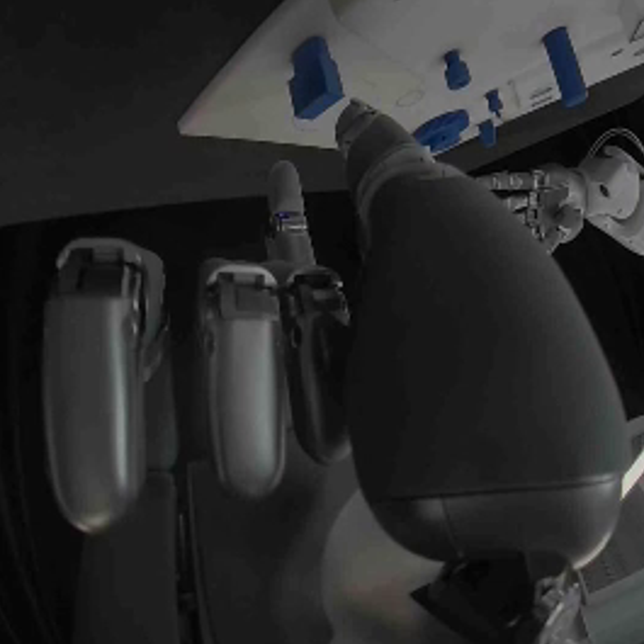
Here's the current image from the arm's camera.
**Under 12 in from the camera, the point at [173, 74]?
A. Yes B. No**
A.

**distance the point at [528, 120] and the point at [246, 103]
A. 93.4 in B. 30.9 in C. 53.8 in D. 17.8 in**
D.

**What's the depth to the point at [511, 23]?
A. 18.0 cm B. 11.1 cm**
B.

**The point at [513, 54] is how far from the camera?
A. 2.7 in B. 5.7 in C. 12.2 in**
B.

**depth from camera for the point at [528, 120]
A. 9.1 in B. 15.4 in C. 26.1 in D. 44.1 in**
B.

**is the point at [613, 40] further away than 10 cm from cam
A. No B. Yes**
B.

